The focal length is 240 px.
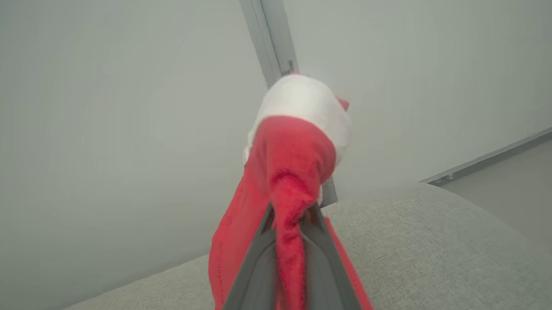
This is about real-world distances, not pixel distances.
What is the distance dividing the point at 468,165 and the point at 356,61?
0.463 m

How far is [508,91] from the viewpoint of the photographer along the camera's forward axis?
0.539m

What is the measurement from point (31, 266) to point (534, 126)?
1.273 meters

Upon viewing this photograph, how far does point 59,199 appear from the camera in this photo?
19.25 inches

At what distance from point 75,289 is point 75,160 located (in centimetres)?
32.6

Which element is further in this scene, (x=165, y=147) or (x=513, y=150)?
(x=513, y=150)

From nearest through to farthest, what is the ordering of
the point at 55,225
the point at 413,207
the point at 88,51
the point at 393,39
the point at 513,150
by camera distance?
the point at 413,207 < the point at 88,51 < the point at 393,39 < the point at 55,225 < the point at 513,150

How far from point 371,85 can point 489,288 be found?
410 millimetres

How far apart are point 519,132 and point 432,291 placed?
69.5 centimetres

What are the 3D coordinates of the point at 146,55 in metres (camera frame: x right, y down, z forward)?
(-0.213, -0.163, 0.419)

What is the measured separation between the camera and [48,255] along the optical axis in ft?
1.686

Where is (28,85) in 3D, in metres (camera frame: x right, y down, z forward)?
(-0.408, -0.115, 0.411)

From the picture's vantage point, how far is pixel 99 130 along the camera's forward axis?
0.459 metres

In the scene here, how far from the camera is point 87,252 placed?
1.753ft

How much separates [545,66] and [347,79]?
49.6 centimetres

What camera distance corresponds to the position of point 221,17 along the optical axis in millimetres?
411

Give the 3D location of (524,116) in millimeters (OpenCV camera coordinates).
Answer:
(639, -103, 578)

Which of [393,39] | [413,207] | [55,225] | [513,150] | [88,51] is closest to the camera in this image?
[413,207]

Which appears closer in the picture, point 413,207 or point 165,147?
point 413,207

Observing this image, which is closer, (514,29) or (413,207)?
(413,207)

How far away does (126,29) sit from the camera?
0.401 m

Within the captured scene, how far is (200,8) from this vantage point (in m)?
0.402

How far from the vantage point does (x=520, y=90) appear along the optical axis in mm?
543
